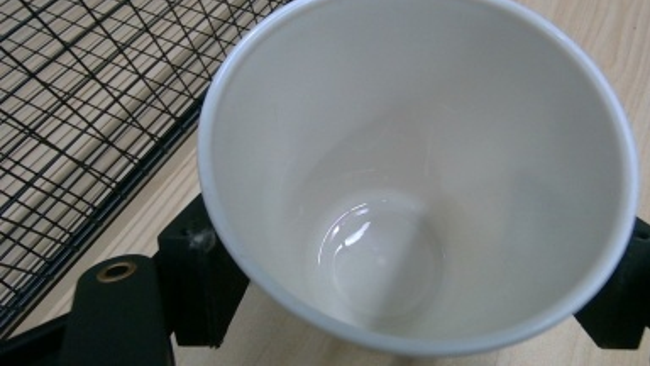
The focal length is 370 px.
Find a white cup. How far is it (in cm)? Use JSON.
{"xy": [381, 209], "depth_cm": 14.2}
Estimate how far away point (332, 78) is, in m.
0.078
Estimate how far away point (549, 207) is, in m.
0.067
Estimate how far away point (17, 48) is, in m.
0.206
